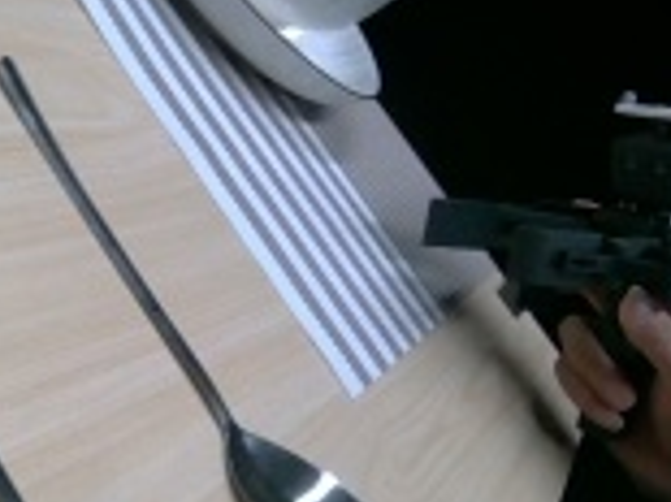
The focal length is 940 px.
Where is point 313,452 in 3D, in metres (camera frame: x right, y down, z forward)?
(-0.008, 0.064, 0.300)

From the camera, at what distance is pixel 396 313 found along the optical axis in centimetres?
43.2

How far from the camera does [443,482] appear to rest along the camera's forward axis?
364 mm

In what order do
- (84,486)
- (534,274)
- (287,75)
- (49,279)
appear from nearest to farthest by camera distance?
1. (84,486)
2. (49,279)
3. (534,274)
4. (287,75)

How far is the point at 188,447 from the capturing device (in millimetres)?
248

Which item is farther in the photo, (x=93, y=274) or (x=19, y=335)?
(x=93, y=274)

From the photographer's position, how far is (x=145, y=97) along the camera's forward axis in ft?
1.171

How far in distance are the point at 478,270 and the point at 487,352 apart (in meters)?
0.095

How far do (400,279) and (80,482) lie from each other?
27.5 cm

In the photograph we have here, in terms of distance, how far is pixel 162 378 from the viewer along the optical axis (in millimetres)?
257

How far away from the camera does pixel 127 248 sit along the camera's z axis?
0.283 metres

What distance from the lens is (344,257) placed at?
42.1 centimetres

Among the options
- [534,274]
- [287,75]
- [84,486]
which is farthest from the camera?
[287,75]

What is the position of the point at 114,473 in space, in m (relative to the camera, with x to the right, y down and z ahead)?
(-0.053, 0.053, 0.218)

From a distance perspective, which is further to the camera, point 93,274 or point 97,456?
point 93,274

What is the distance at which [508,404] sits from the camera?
0.482 meters

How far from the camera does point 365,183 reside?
0.513m

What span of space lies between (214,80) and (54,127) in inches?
5.64

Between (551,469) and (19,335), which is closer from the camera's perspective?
(19,335)

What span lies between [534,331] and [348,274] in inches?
9.08

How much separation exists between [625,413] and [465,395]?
3.66 inches

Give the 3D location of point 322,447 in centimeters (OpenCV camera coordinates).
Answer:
(-0.5, 6.4, 30.5)

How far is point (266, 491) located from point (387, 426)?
0.360 ft
